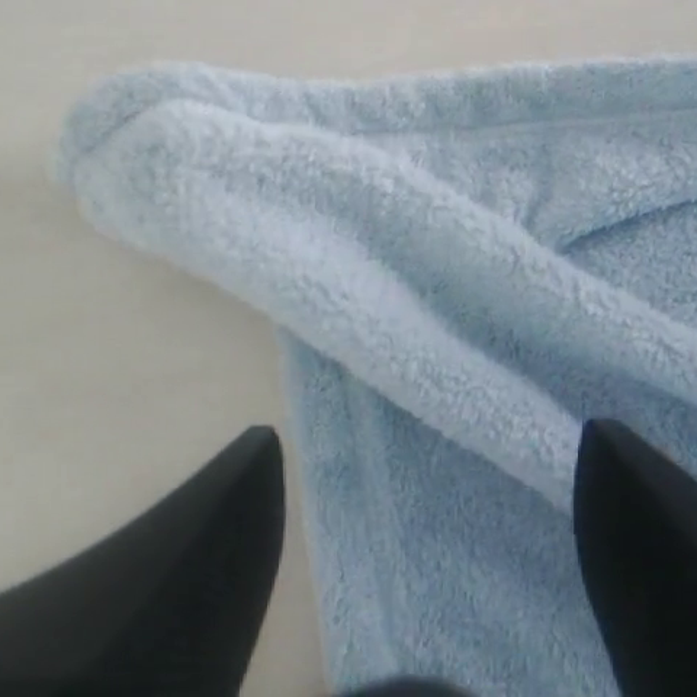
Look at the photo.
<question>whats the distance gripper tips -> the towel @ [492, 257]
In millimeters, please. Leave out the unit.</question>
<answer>99</answer>
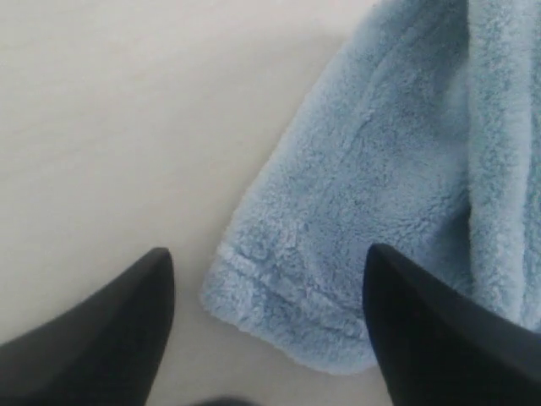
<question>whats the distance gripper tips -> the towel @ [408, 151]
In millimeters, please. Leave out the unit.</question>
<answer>78</answer>
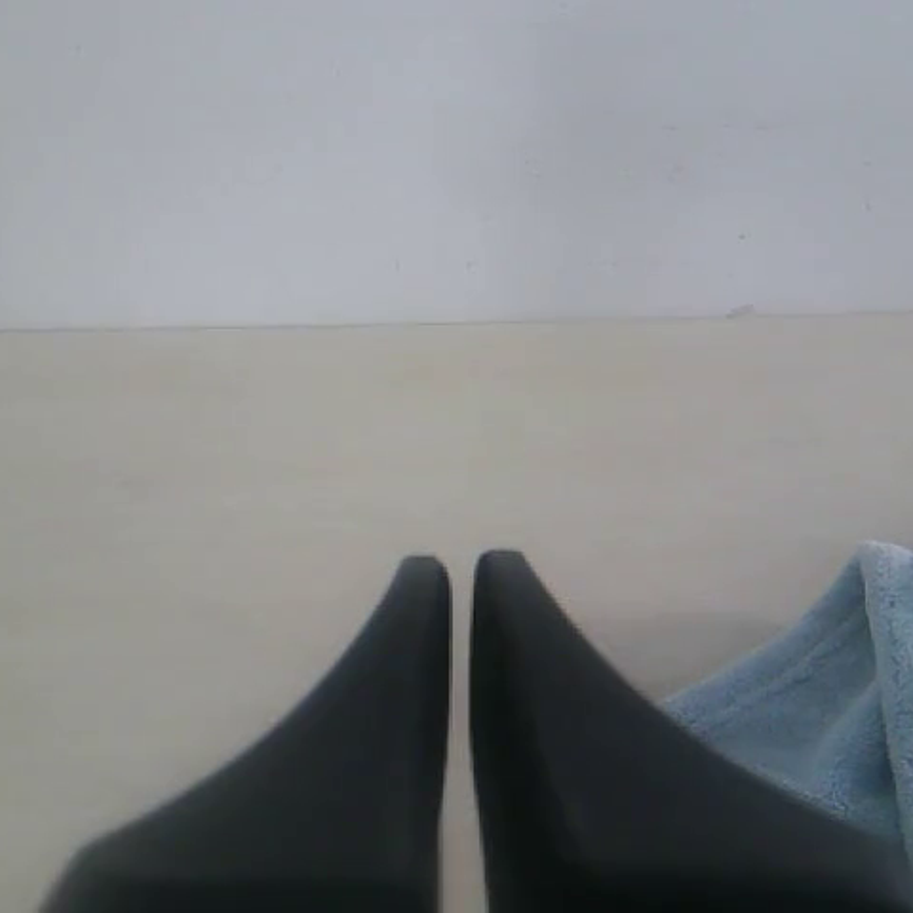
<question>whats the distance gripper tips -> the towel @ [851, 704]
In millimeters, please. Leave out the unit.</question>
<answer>313</answer>
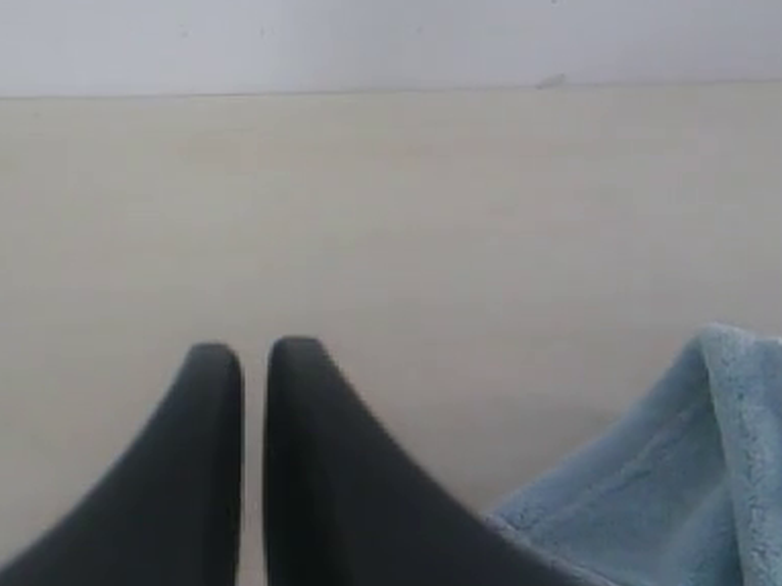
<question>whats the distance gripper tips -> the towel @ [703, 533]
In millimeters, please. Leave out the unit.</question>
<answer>306</answer>
